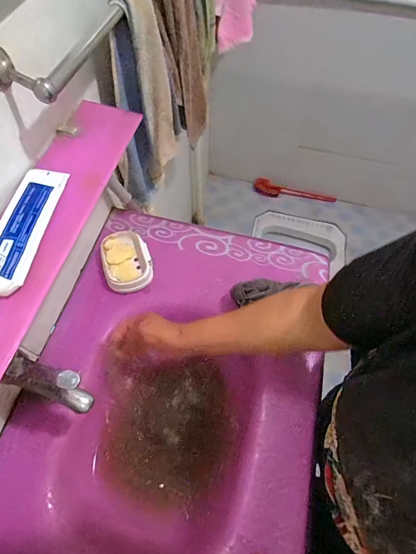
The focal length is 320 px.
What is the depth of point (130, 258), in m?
0.626
